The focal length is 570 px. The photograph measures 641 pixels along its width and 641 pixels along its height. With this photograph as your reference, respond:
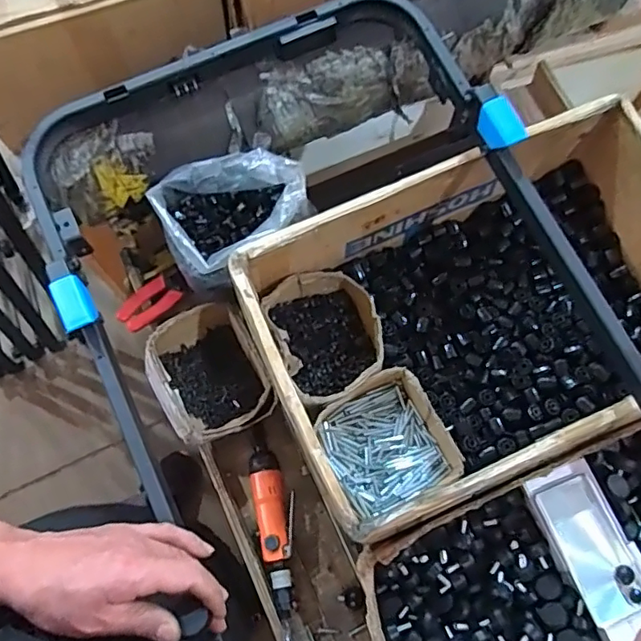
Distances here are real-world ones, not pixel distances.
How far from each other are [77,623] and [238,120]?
56.6 cm

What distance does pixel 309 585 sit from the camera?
0.732 meters

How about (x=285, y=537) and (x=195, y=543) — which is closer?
(x=195, y=543)

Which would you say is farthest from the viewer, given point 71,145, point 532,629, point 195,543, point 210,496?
point 210,496

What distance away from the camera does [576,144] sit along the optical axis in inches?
30.74

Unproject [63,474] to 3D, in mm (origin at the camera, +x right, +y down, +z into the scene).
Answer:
(-633, 382, 1391)

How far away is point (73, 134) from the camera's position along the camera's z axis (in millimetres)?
688

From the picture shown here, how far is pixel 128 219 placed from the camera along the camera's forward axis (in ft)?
2.576

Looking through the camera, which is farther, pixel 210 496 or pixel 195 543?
pixel 210 496

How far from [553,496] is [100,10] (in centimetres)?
77.0

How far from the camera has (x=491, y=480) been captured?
577mm

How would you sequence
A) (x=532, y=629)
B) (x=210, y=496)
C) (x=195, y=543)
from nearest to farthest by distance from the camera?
(x=195, y=543), (x=532, y=629), (x=210, y=496)

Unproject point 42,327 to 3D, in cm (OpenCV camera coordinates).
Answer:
(-67.1, 2.1, 139.9)

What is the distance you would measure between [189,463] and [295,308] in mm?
768

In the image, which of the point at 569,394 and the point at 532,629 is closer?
the point at 532,629

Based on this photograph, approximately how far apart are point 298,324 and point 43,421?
97.7 cm

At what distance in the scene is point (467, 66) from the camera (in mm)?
768

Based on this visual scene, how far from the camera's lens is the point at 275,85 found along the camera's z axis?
712 millimetres

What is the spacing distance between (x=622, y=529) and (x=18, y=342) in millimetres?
1336

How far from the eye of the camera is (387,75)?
0.734 meters

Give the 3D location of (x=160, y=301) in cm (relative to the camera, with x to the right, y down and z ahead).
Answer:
(-22.7, -2.4, 82.3)

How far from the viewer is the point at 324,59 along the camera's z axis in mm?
707

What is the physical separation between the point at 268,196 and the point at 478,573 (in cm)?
53.1
